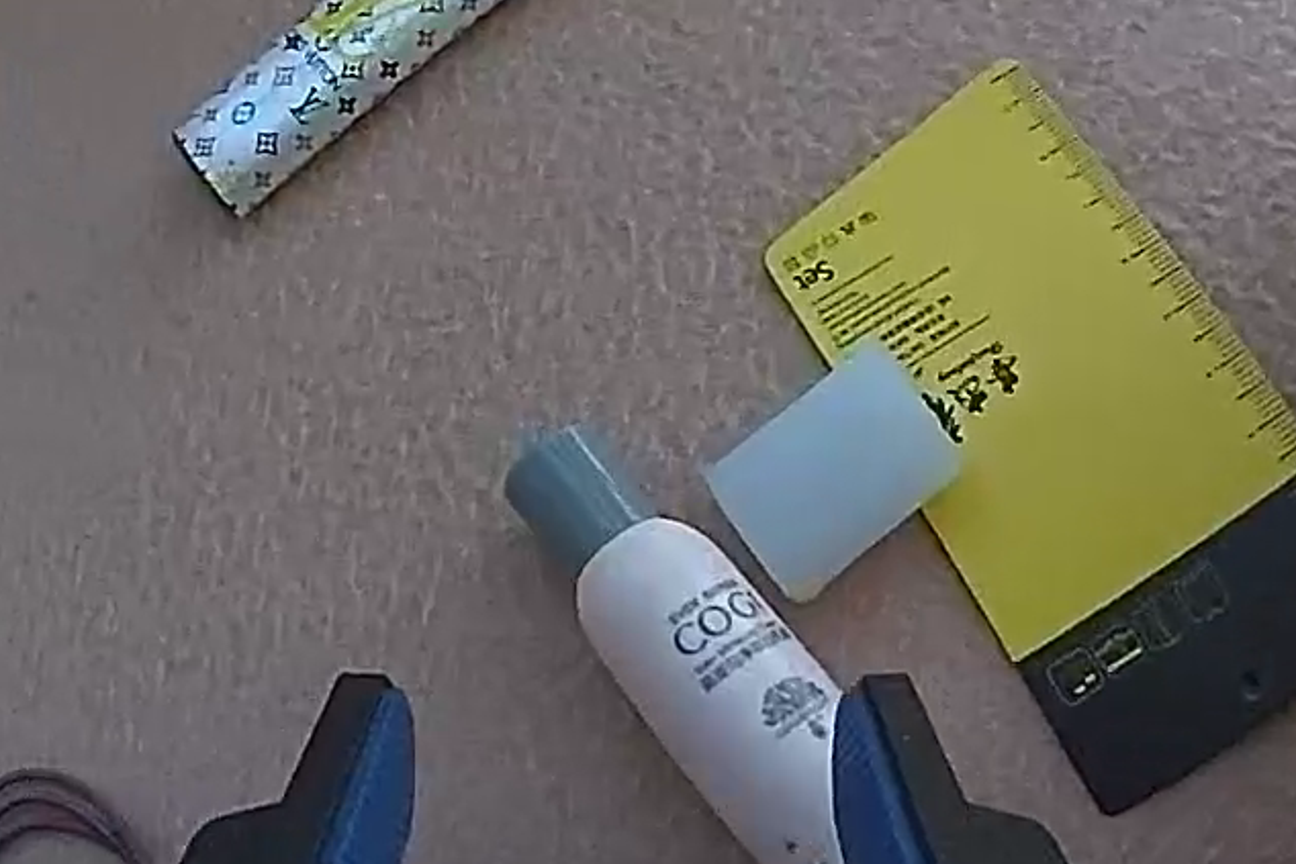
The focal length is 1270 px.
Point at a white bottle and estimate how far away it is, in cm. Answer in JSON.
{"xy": [696, 648], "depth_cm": 14.5}
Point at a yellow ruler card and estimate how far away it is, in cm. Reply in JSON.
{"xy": [1149, 538], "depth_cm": 15.1}
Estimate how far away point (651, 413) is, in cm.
17.6
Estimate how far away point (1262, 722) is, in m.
0.141
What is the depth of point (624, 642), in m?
0.150
